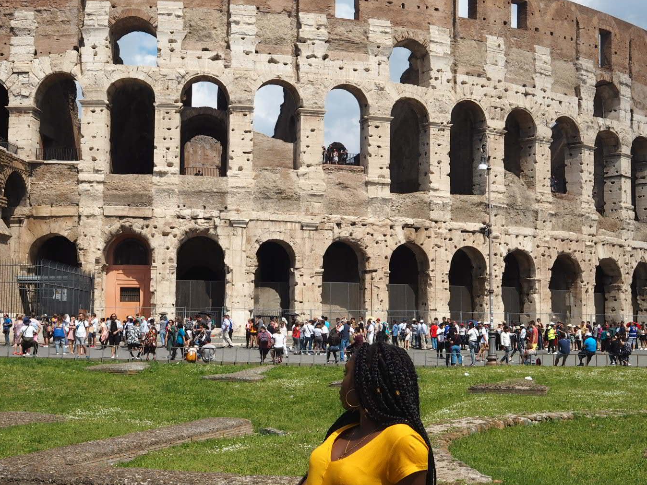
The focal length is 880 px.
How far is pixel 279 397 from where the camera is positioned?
50.9 ft

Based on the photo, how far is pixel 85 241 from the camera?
2841cm

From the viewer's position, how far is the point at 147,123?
3466 centimetres

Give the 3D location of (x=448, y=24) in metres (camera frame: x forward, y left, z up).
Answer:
(31.98, -4.54, 7.93)

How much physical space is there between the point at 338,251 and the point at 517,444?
2274cm

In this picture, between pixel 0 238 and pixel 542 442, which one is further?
pixel 0 238

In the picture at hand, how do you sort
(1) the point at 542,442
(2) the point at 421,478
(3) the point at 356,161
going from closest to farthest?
(2) the point at 421,478 → (1) the point at 542,442 → (3) the point at 356,161

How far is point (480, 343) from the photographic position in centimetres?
2477

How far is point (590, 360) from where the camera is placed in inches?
965

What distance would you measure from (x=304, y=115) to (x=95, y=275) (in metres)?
8.77

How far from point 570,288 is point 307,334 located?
13.8m

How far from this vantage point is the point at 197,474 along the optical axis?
7.84 meters

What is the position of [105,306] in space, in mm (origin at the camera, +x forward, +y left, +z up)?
(28666, 7132, -2106)

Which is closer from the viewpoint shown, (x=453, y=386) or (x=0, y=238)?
(x=453, y=386)

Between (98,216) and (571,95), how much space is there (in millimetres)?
18913

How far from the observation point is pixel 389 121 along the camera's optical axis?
31.5 metres

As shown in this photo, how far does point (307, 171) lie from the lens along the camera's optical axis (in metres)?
29.7

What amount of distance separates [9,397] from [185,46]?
1700cm

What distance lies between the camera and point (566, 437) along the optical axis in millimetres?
11351

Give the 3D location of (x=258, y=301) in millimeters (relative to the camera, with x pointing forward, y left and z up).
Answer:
(30508, 2244, -2065)

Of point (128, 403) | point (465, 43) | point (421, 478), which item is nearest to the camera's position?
point (421, 478)

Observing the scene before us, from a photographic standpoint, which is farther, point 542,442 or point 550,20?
point 550,20

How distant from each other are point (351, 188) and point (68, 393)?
1634cm
